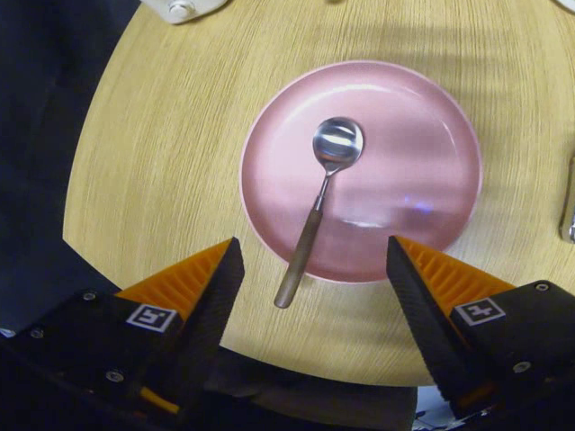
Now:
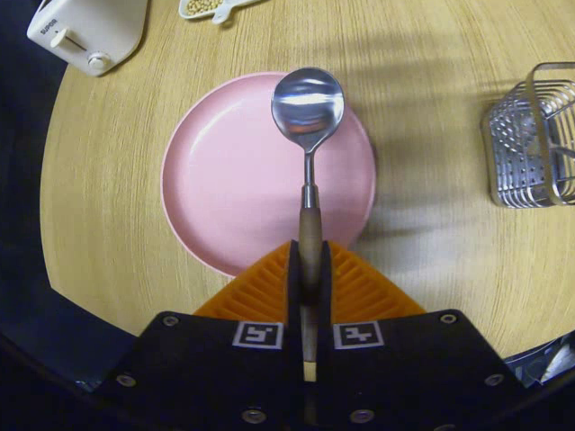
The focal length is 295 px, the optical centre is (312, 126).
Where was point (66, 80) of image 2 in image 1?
[134, 22]
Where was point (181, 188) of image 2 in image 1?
[262, 165]
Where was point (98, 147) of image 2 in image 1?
[162, 101]
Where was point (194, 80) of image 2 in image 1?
[293, 51]
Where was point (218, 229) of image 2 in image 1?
[291, 215]
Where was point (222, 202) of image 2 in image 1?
[303, 188]
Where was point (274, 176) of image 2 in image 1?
[367, 172]
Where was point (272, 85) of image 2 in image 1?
[387, 75]
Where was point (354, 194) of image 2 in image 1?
[446, 206]
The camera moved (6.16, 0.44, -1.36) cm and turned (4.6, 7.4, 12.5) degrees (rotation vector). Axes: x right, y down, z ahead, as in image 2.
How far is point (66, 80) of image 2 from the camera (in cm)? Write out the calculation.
Same point in image 1: (134, 22)
Lens distortion: too large to triangulate
Depth ≈ 42.4 cm
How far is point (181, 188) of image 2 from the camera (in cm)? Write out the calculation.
Same point in image 1: (262, 165)
Lens distortion: too large to triangulate
Depth ≈ 27.0 cm
